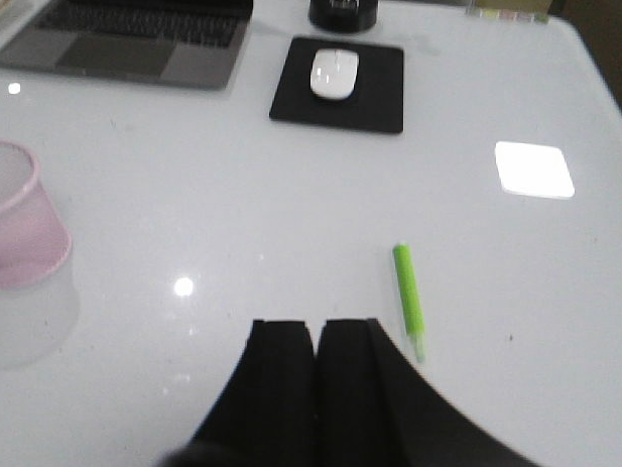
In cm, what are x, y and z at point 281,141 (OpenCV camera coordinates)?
(-3.3, -10.5, 56.5)

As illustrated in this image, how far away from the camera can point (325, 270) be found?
457mm

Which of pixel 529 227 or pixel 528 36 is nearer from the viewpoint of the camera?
pixel 529 227

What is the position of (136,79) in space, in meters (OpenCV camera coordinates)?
(-0.217, -0.192, 0.616)

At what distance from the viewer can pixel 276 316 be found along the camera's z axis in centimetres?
42.5

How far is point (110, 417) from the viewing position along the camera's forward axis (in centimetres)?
36.6

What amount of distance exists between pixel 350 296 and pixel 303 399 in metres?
0.353

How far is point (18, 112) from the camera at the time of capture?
0.572 metres

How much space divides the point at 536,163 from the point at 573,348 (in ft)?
0.750

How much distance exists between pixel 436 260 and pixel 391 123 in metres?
0.201

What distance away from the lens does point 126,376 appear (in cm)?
38.5

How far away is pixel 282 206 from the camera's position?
50.4cm

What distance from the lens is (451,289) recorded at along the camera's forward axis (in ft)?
1.482

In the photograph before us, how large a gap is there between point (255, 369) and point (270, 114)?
52.4cm

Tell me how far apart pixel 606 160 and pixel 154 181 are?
0.504m

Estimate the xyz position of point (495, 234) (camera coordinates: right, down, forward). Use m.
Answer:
(0.183, 0.001, 0.496)

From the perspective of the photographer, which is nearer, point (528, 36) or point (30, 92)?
point (30, 92)

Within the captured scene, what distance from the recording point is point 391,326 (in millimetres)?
425

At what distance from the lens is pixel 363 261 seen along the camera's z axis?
46.6 cm

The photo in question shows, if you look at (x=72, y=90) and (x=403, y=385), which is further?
(x=72, y=90)

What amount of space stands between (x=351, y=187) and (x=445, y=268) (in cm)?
13.1

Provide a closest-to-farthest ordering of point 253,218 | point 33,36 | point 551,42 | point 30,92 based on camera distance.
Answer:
point 253,218, point 30,92, point 33,36, point 551,42

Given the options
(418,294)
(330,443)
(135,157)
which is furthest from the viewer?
(135,157)
